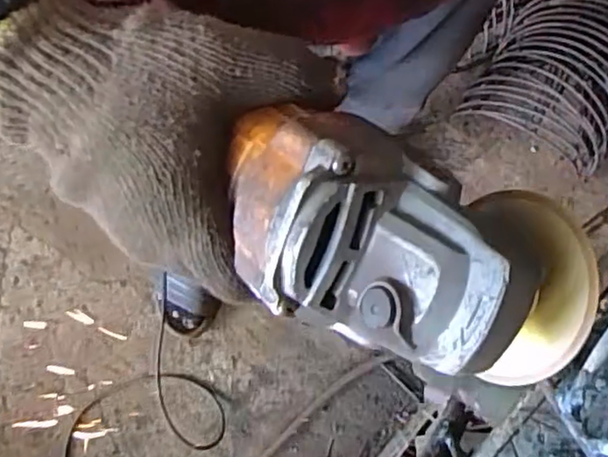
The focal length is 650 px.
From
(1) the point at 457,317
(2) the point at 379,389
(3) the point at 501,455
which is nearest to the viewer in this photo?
(1) the point at 457,317

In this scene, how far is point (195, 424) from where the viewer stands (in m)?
1.101

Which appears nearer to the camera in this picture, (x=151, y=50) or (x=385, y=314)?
(x=385, y=314)

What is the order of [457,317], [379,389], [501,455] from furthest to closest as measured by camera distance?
[379,389] → [501,455] → [457,317]

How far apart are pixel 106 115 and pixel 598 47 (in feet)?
3.343

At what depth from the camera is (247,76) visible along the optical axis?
251mm

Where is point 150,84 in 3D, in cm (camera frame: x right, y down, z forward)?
(-5.5, -5.1, 24.5)

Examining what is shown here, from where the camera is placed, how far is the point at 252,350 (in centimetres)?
113.3

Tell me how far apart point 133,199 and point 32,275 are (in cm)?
102.4

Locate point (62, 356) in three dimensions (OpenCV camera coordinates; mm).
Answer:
(-414, 223, 1145)

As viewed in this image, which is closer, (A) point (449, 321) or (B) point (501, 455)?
(A) point (449, 321)

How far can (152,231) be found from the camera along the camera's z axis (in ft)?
0.822

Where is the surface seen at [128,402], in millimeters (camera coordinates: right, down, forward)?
(-299, 298, 1120)

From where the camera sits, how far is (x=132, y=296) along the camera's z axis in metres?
1.176

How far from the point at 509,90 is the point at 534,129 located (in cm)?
7.9

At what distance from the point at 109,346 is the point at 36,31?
96.0 cm

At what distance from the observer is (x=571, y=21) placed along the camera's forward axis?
1066mm

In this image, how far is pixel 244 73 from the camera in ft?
0.821

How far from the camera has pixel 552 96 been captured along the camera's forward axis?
108.1 cm

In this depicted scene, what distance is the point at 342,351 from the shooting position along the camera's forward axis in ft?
3.678

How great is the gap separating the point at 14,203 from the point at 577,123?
3.253ft

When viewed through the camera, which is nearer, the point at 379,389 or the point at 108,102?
the point at 108,102

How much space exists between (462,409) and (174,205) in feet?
1.512
